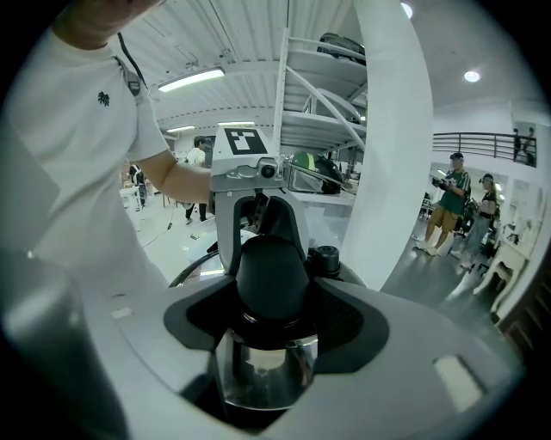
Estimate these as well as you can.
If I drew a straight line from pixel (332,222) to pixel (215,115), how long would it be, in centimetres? My estimate is 500.8 centimetres.
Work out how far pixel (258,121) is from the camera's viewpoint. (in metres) It's about 4.267 metres away.
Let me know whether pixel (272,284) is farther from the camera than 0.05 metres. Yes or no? yes
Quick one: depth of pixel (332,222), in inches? About 31.2 inches from the camera.
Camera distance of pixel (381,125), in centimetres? Roughly 39.8 centimetres.
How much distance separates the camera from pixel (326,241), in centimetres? 85.2 centimetres, roughly.
